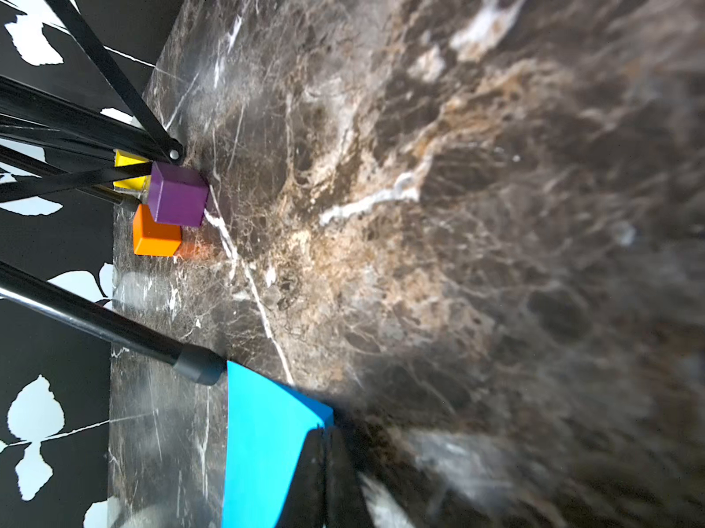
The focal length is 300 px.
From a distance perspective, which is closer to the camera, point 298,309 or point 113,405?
point 298,309

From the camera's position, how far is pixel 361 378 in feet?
0.323

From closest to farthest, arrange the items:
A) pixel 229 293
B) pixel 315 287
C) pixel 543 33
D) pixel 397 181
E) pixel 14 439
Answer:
pixel 543 33 < pixel 397 181 < pixel 315 287 < pixel 229 293 < pixel 14 439

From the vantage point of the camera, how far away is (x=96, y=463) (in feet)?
1.642

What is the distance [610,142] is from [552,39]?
0.082 feet

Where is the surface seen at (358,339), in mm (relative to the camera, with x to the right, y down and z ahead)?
(2, 24, 100)

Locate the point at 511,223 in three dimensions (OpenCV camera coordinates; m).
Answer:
(0.035, -0.009, 0.072)

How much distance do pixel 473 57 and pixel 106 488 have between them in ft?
2.551

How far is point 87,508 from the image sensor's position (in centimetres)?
48.9

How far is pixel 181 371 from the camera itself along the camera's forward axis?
0.496ft

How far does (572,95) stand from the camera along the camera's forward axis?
0.066 meters

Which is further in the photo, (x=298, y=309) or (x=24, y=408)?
(x=24, y=408)

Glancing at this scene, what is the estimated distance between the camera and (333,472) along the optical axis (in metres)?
0.071

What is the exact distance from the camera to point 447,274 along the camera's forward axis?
81 mm

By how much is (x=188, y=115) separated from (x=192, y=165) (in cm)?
4.5

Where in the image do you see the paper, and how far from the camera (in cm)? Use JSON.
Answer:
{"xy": [264, 435], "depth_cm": 12.8}

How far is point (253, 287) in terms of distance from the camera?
0.147m

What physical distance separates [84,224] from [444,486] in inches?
27.38
